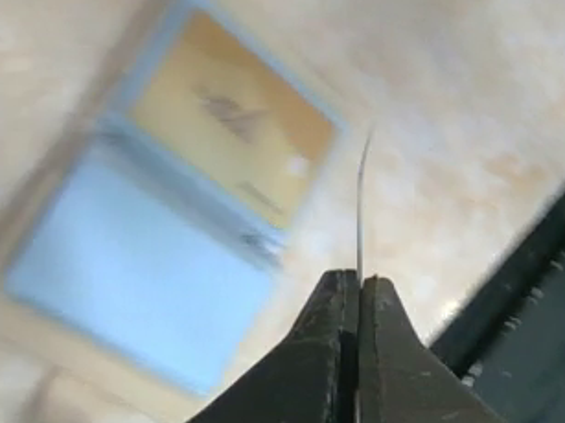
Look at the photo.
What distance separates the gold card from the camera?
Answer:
About 12.4 inches.
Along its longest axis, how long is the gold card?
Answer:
About 3.2 inches.
